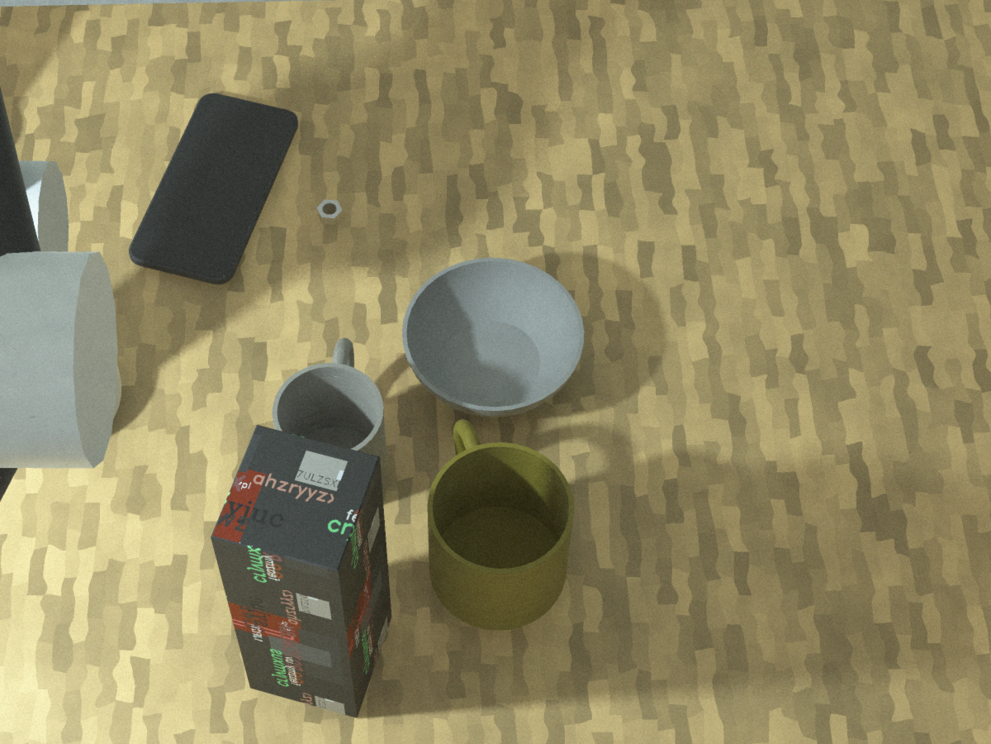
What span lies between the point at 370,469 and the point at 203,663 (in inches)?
9.42

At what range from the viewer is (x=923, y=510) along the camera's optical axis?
1.17 metres

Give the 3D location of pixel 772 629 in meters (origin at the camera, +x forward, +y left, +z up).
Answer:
(1.126, -0.175, -0.163)

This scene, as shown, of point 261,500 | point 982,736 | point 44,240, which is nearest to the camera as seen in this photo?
point 261,500

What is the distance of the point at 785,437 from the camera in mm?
1200

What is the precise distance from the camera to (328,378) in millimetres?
1139

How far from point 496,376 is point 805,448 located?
21.4cm

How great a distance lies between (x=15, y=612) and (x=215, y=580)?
126mm

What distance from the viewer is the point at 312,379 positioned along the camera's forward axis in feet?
3.73

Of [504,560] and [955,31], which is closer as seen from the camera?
[504,560]

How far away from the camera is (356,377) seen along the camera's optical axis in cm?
112.9

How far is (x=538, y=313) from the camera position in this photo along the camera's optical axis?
4.037ft

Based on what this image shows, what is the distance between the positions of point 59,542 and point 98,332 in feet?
1.72

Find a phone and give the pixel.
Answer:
(214, 188)

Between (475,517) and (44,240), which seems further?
(475,517)

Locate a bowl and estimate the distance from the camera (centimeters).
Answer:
(492, 336), 123.2 centimeters

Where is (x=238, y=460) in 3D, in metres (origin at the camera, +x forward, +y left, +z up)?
(1.183, 0.171, -0.058)

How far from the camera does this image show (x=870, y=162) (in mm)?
1324

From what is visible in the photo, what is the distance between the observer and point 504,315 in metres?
1.24
